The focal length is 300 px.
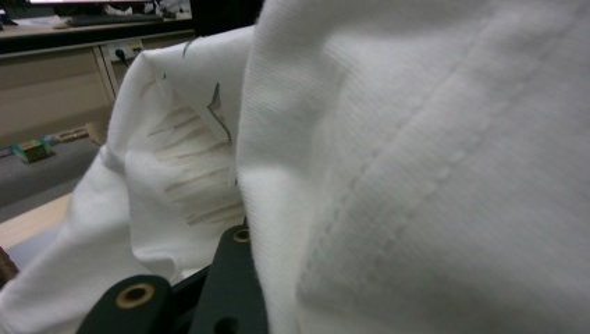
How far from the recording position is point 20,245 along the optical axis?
36.5cm

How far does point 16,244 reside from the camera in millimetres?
368
